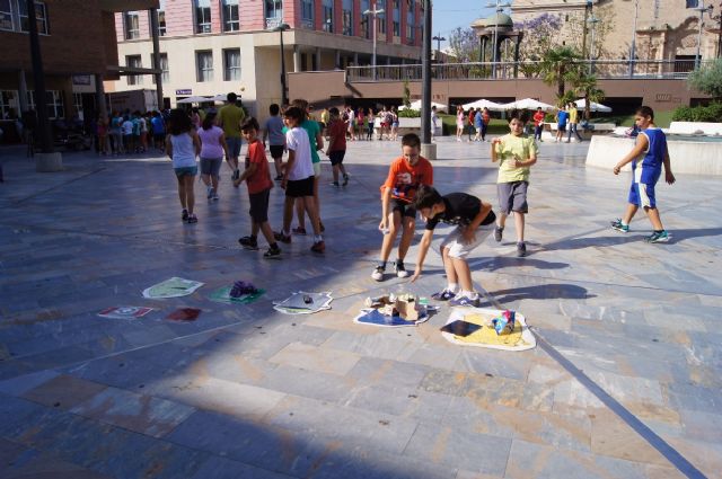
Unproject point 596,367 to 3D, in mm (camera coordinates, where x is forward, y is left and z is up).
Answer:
(4352, -1662, -909)

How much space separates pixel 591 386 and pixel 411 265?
10.4 feet

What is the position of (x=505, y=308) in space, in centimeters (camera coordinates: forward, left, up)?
(555, -131, -62)

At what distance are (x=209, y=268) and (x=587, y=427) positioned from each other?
4522 mm

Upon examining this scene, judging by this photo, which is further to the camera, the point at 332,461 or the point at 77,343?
the point at 77,343

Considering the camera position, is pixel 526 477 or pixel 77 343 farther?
pixel 77 343

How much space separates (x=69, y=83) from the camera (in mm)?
29406

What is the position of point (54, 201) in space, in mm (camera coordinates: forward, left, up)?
(11797, 5866, 735)

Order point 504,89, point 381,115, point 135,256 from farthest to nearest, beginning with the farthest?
1. point 504,89
2. point 381,115
3. point 135,256

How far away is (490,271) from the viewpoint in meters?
6.76

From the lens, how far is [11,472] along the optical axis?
3.21m

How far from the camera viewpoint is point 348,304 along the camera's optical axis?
570 centimetres

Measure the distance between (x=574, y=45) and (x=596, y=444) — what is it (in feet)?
172

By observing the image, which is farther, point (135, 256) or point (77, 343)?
point (135, 256)

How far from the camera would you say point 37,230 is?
29.6 ft

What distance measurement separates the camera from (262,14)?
4325 centimetres

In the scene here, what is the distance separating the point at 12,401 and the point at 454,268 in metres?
3.60

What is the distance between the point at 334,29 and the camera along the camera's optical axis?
4797 centimetres

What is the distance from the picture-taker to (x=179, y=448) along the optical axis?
11.2 ft

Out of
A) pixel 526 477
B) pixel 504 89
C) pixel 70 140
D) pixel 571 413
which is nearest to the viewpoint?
pixel 526 477

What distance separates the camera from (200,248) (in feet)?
25.5

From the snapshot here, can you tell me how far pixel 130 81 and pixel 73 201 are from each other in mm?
41237

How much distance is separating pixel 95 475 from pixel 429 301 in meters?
3.34
